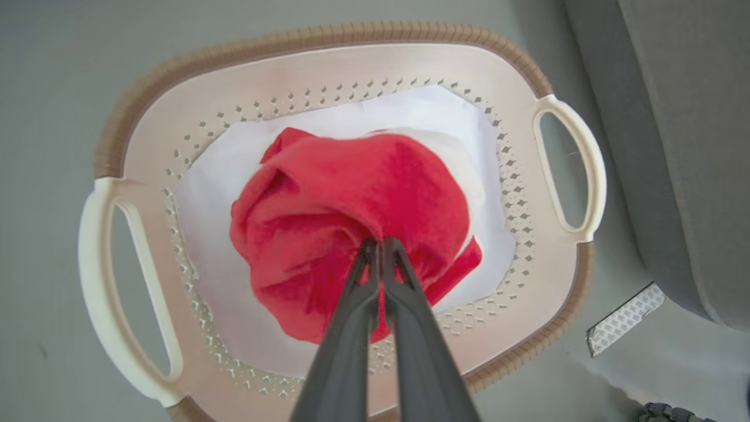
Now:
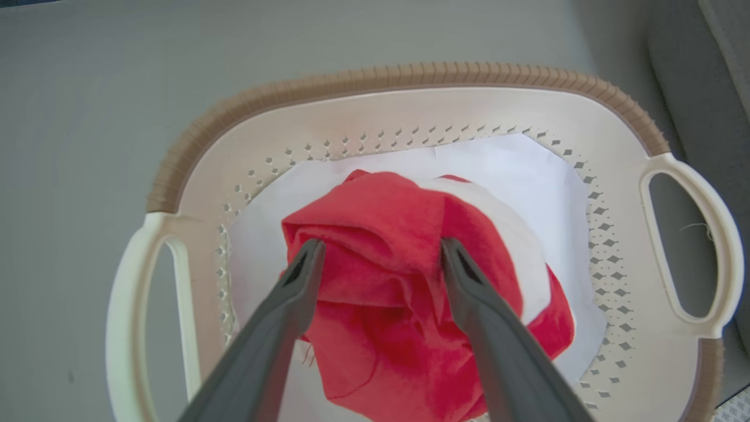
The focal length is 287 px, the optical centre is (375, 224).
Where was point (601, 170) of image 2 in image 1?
[504, 113]
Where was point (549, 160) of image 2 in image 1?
[464, 108]
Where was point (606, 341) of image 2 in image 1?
[515, 257]
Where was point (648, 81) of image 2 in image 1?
[562, 28]
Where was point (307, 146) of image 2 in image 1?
[237, 108]
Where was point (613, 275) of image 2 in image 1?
[518, 203]
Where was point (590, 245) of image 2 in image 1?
[501, 180]
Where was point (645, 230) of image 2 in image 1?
[538, 161]
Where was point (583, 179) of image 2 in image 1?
[492, 123]
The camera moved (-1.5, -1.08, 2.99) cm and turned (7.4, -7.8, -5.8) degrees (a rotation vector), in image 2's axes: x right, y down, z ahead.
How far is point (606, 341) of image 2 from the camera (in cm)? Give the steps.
Same point in image 1: (515, 257)
Lens distortion: too large to triangulate
Depth by eye ≈ 21.5 cm
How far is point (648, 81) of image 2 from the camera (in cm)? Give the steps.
Same point in image 1: (562, 28)
Lens distortion: too large to triangulate
Depth by eye ≈ 37.7 cm
